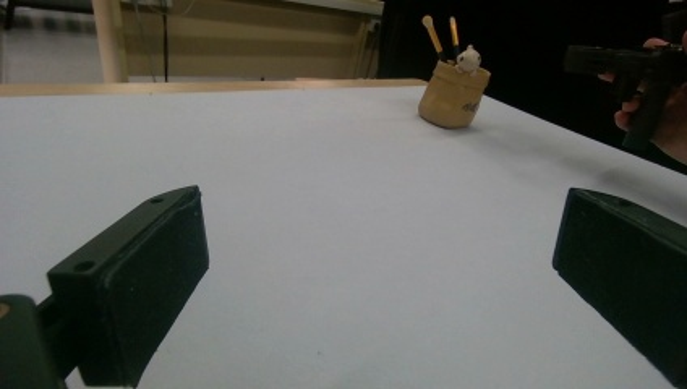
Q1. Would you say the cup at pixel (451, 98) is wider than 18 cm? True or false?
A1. false

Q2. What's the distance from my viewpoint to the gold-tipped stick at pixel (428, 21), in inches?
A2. Roughly 18.3 in from the viewpoint.

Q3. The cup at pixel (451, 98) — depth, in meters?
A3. It's 0.457 m away.

